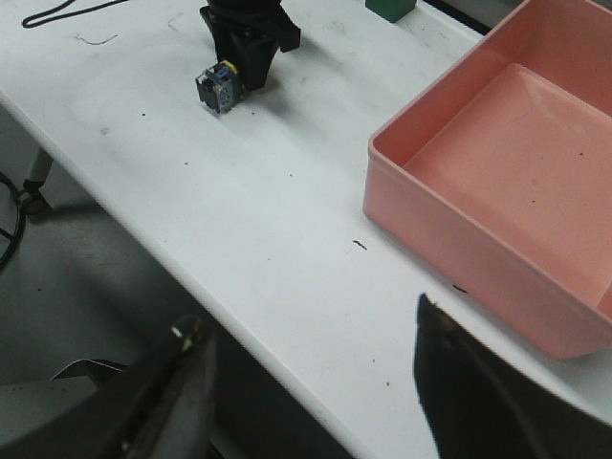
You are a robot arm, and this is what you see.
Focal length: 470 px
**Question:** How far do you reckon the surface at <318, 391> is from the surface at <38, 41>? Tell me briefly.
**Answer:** Straight line: 49.8 cm.

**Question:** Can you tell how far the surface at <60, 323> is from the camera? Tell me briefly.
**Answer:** About 115.3 cm from the camera.

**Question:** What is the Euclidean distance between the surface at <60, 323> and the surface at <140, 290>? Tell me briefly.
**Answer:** It's about 19.5 cm.

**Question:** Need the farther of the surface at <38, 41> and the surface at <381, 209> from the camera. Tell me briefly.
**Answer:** The surface at <38, 41> is the more distant one.

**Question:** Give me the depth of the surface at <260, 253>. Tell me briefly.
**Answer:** It's about 43.4 cm away.

